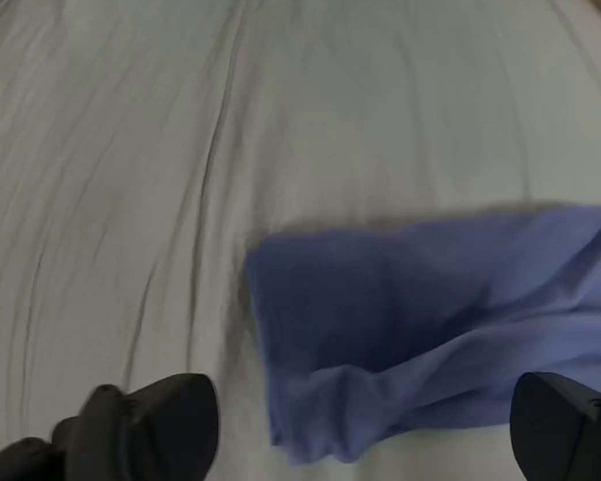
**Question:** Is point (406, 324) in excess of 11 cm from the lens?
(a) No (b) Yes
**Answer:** (b)

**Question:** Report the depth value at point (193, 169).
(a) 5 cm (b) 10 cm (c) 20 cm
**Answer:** (c)

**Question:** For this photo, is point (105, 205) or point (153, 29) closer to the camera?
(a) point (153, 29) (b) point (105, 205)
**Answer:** (b)

